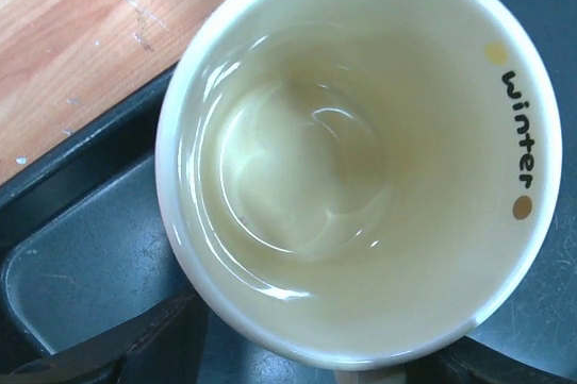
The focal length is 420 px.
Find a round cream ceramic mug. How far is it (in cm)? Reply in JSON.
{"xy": [358, 144], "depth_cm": 14.9}
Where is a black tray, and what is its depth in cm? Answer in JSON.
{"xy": [65, 246], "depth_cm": 16.4}
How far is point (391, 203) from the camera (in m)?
0.140
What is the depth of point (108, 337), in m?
0.093
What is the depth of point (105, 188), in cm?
16.2
